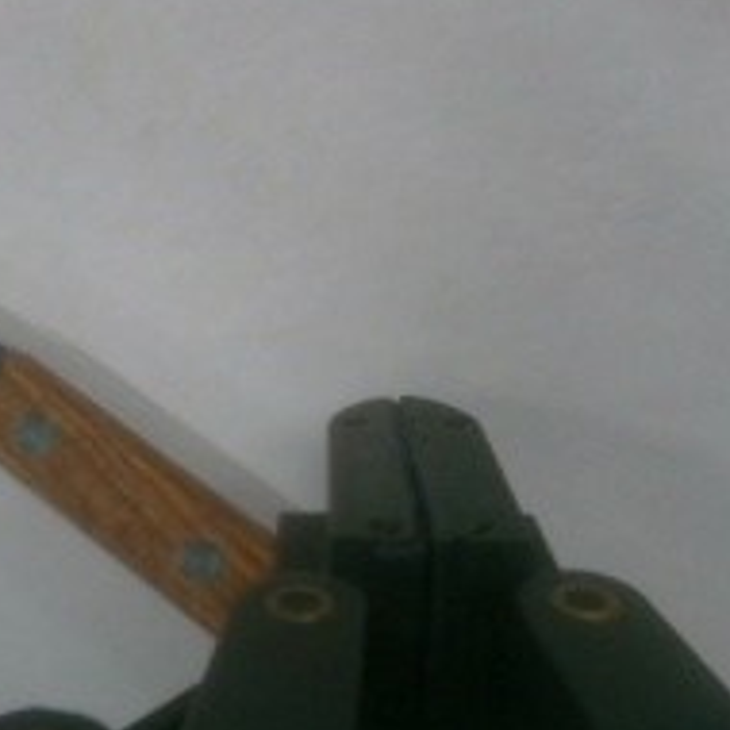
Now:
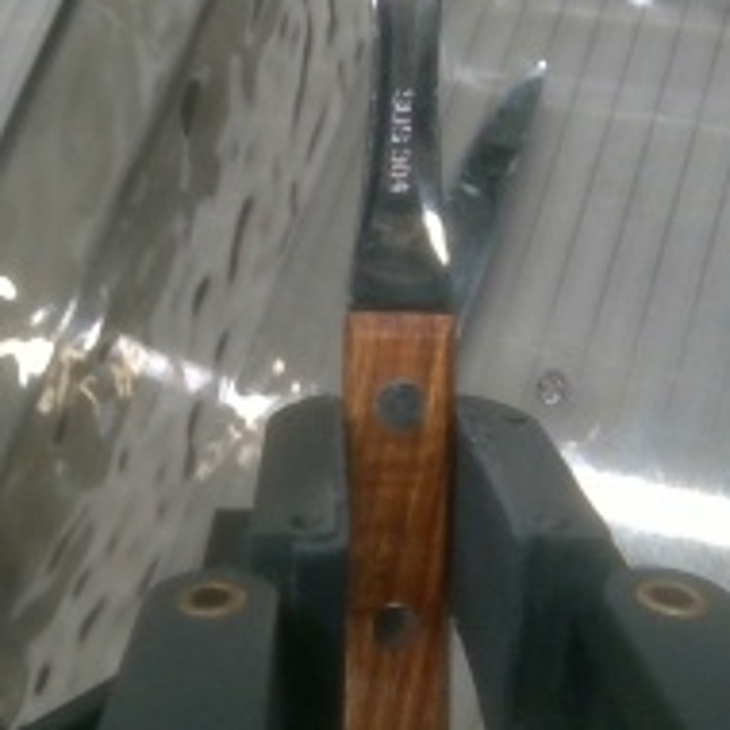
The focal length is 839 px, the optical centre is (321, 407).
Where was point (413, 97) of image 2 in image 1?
moved
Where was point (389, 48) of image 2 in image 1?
moved
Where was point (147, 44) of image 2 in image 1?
out of view
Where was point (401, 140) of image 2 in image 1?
moved
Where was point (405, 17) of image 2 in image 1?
moved
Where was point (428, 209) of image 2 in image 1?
moved
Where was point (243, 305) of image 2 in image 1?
out of view
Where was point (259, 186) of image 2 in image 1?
out of view
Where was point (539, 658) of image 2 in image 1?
on the gripper
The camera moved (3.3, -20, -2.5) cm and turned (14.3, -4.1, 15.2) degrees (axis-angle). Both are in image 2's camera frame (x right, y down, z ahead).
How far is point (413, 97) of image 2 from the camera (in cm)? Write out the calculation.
In image 1: it moved, so can't triangulate
Depth ≈ 8.5 cm
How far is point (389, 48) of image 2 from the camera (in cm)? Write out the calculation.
In image 1: it moved, so can't triangulate
Depth ≈ 8.5 cm
